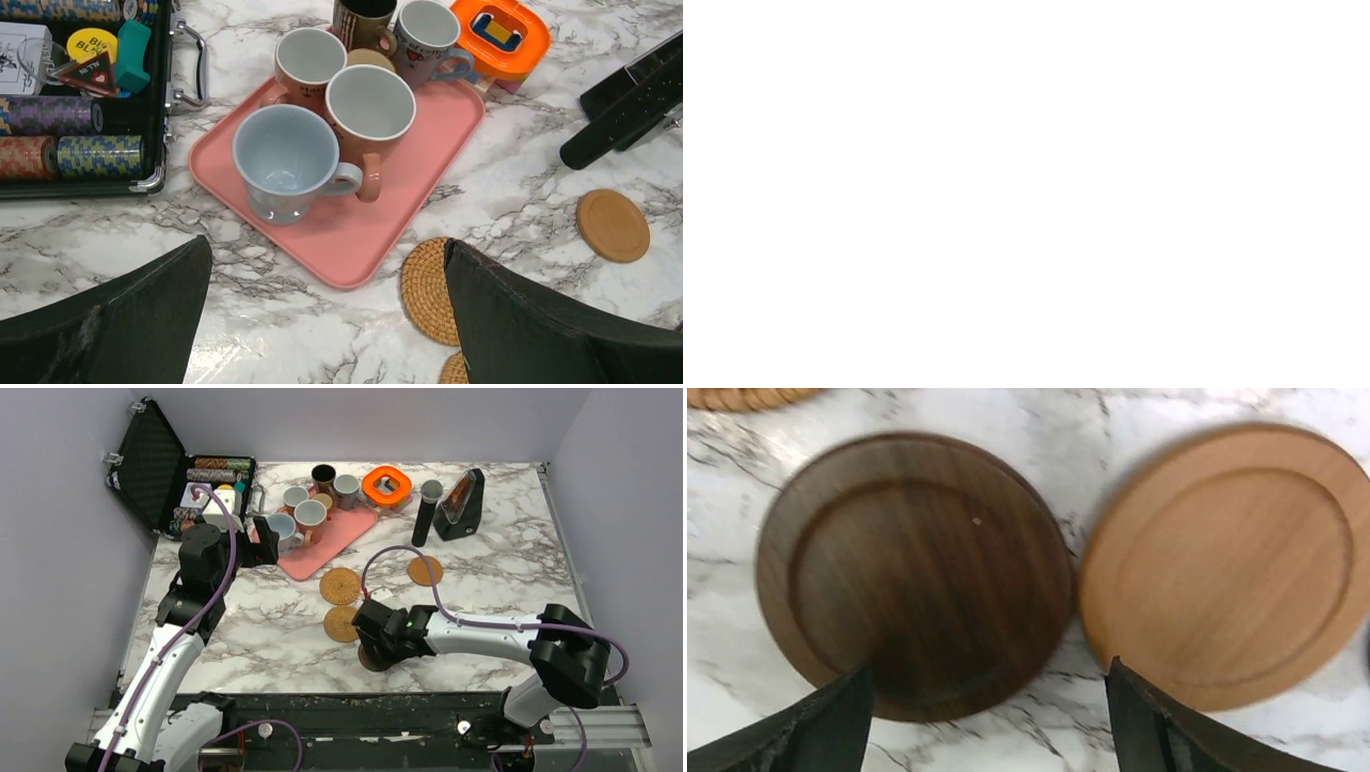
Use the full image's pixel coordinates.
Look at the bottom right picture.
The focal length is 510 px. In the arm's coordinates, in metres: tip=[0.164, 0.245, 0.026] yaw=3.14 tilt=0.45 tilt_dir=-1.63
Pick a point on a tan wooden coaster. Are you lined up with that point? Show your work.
Tan wooden coaster: pixel (1232, 560)
Going straight down, the gripper lands at: (989, 666)
Offset right in the image ≈ 0.070 m
Offset up in the image ≈ 0.032 m
Image right, in the arm's axes = (cos(yaw), sin(yaw)) = (cos(3.14), sin(3.14)) = (-1.000, 0.002)
Image up, in the arm's axes = (-sin(yaw), cos(yaw)) = (-0.002, -1.000)
Move = offset right × image right + offset up × image up = 0.070 × (-1.000, 0.002) + 0.032 × (-0.002, -1.000) = (-0.070, -0.032) m
Target = tip + move = (0.164, 0.245) + (-0.070, -0.032) = (0.094, 0.213) m
Length of the move = √((-0.070)² + (-0.032)²) = 0.077 m
Lined up (within 0.02 m)? 0.077 ≥ 0.02, so no
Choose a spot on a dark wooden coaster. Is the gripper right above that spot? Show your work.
Dark wooden coaster: pixel (916, 572)
Going straight down, the gripper lands at: (989, 666)
Offset right in the image ≈ -0.019 m
Offset up in the image ≈ 0.031 m
Image right, in the arm's axes = (cos(yaw), sin(yaw)) = (cos(3.14), sin(3.14)) = (-1.000, 0.002)
Image up, in the arm's axes = (-sin(yaw), cos(yaw)) = (-0.002, -1.000)
Move = offset right × image right + offset up × image up = -0.019 × (-1.000, 0.002) + 0.031 × (-0.002, -1.000) = (0.019, -0.031) m
Target = tip + move = (0.164, 0.245) + (0.019, -0.031) = (0.183, 0.214) m
Length of the move = √(0.019² + (-0.031)²) = 0.036 m
Lined up (within 0.02 m)? 0.036 ≥ 0.02, so no
